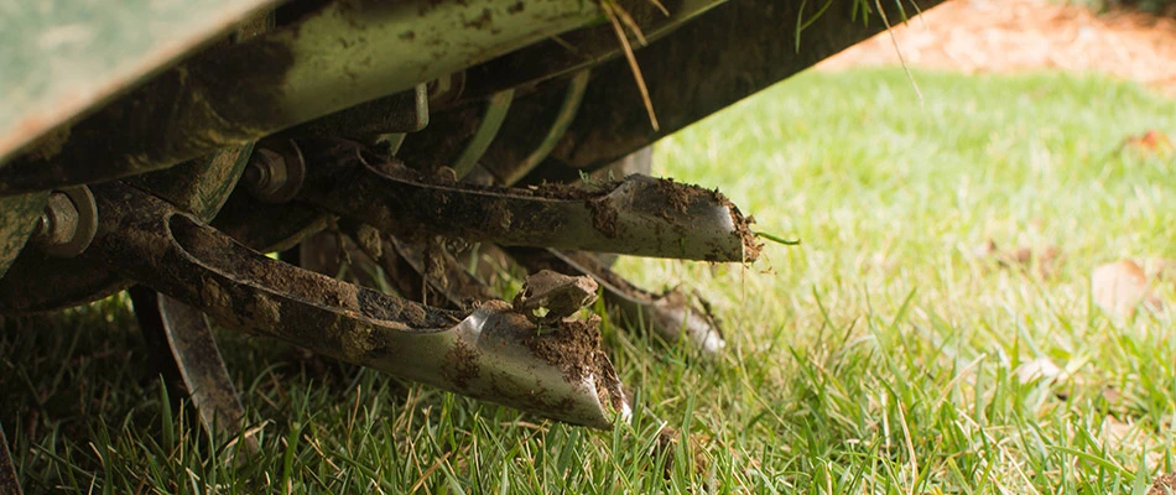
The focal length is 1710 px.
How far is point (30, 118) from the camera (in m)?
0.413
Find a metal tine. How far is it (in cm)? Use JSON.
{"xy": [363, 316], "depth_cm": 59.7}
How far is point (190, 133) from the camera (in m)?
0.496
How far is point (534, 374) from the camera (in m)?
0.586
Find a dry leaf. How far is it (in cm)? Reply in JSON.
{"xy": [1122, 288], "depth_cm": 102.9}
